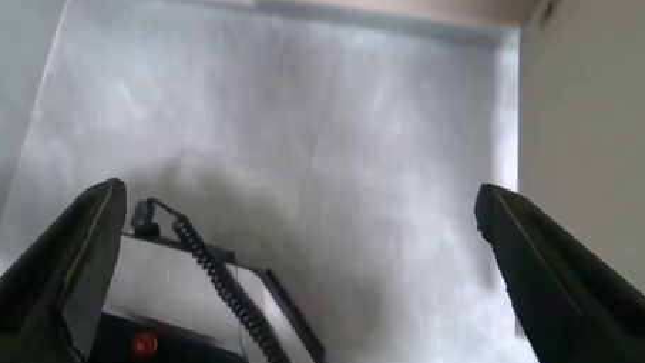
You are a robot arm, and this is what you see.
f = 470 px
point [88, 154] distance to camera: 0.85 m
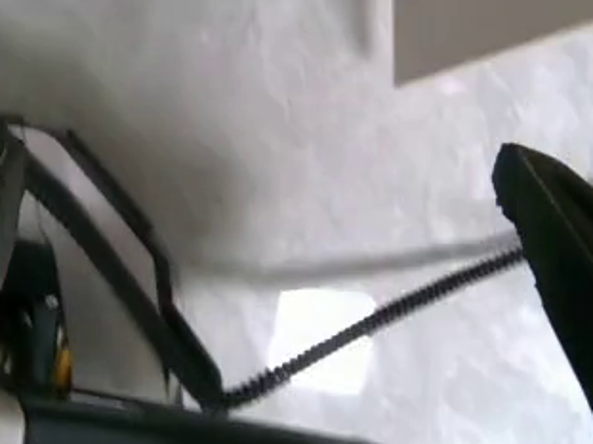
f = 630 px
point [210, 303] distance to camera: 0.81 m
